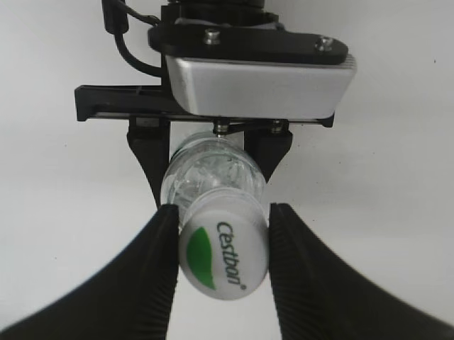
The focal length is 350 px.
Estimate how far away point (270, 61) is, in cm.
13.1
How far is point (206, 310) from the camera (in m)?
0.306
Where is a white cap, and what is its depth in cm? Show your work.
Location: (224, 234)
Edge pixels: (224, 188), (224, 299)
Apparent size = 299 - 188 = 111 px
Actual size ~ 3.6 cm
Depth = focal length * actual size / apparent size = 350 * 3.6 / 111 = 11.4 cm
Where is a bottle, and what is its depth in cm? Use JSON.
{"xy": [228, 212], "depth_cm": 10.9}
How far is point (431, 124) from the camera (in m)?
0.296
